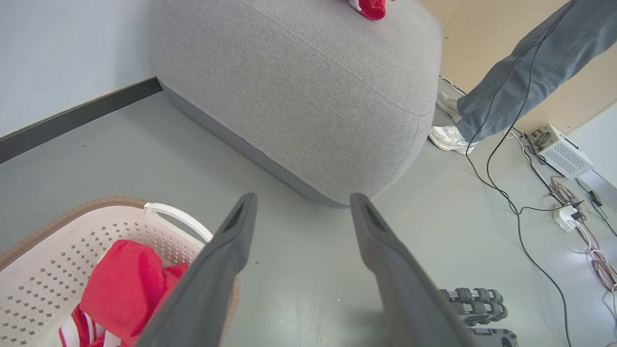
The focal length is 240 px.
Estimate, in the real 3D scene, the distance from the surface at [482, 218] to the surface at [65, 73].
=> Around 48.0 inches, point to point.
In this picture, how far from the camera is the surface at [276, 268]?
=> 18.4 inches or so.
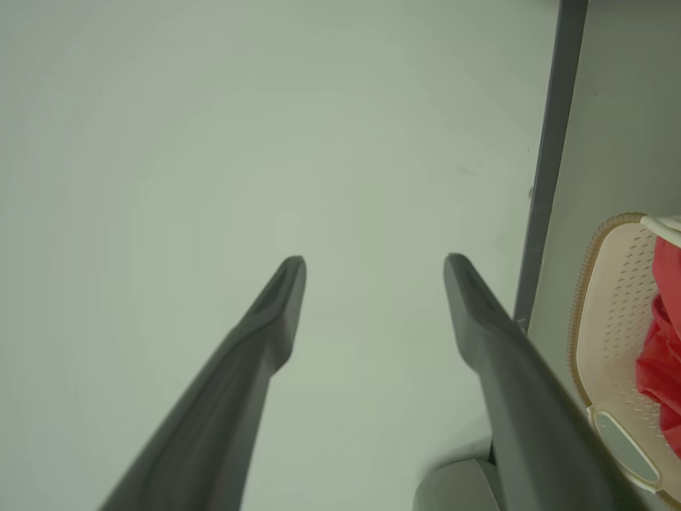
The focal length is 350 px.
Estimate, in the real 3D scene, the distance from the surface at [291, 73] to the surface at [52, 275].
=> Around 17.8 inches, point to point.
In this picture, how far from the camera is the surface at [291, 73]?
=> 18.9 inches or so.
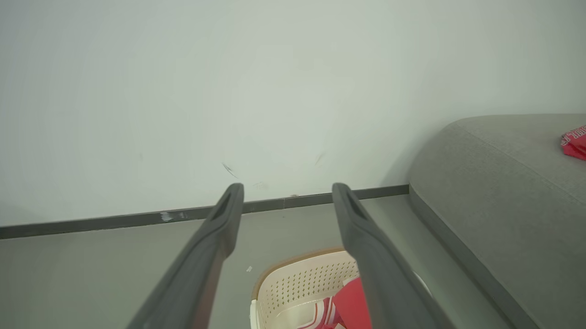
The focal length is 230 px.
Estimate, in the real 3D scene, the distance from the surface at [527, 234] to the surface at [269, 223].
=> Around 23.0 inches, point to point.
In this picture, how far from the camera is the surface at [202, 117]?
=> 20.1 inches or so.
